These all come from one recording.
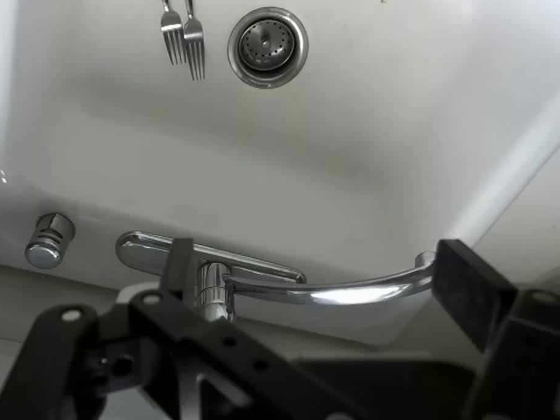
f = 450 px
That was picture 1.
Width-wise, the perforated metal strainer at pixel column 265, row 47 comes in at 0.08 m.
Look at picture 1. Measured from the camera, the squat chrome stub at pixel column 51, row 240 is 0.51 m away.
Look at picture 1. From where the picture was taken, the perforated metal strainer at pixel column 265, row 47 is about 0.64 m away.
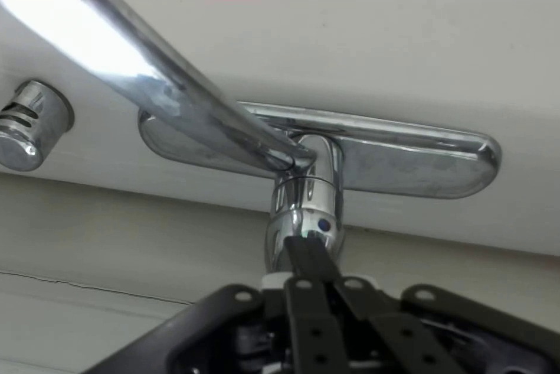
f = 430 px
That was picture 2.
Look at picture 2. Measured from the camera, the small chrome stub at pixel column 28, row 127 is 0.30 m away.
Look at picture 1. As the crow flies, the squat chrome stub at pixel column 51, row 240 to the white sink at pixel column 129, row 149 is 0.20 m.
